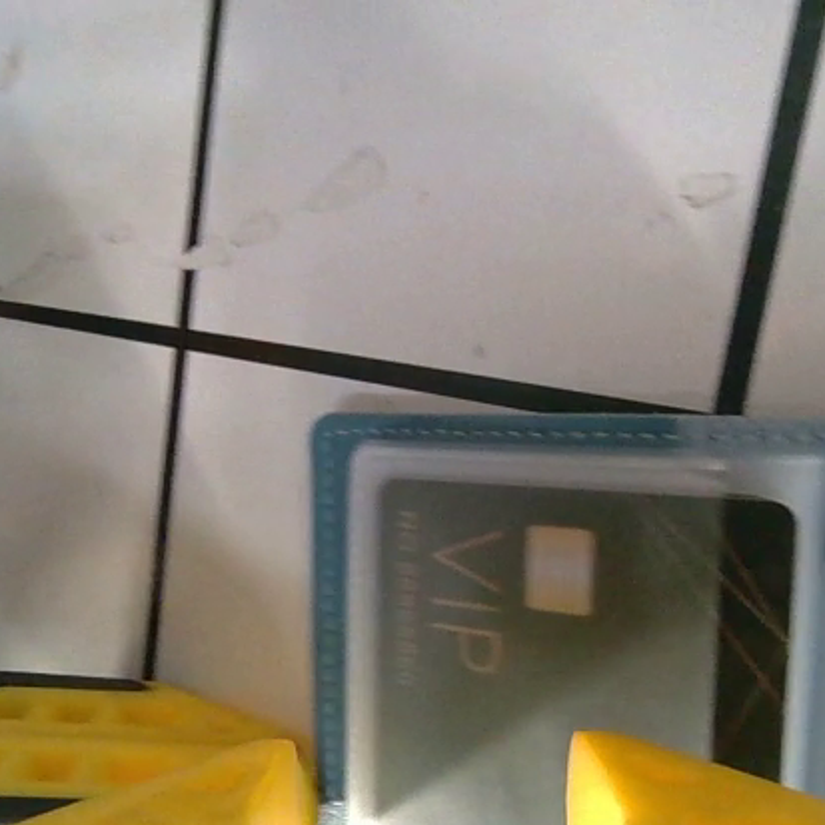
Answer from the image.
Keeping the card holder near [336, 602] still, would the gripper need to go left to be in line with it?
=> yes
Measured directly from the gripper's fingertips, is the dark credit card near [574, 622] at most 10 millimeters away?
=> no
